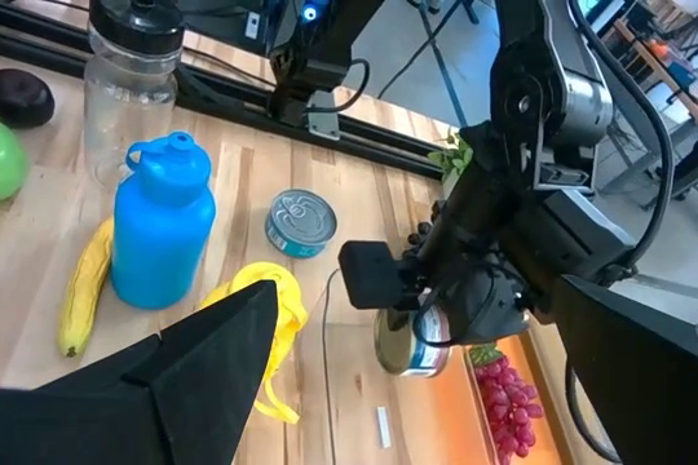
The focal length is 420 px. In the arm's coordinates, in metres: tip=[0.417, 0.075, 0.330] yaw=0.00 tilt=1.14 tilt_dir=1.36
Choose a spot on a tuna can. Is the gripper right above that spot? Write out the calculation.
Tuna can: pixel (414, 342)
Where the gripper would land: below the picture
Gap right in the picture ≈ 0.126 m
Gap up in the picture ≈ 0.125 m
Picture right, in the arm's axes = (cos(yaw), sin(yaw)) = (cos(0.00), sin(0.00)) = (1.000, 0.000)
Picture up, in the arm's axes = (-sin(yaw), cos(yaw)) = (0.000, 1.000)
Move = gap right * picture right + gap up * picture up = 0.126 * (1.000, 0.000) + 0.125 * (0.000, 1.000) = (0.126, 0.125) m
New position = tip + move = (0.417, 0.075) + (0.126, 0.125) = (0.543, 0.200) m
Distance to move = sqrt(0.126^2 + 0.125^2) = 0.177 m
Lined up (within 0.02 m)? 0.177 >= 0.02, so no
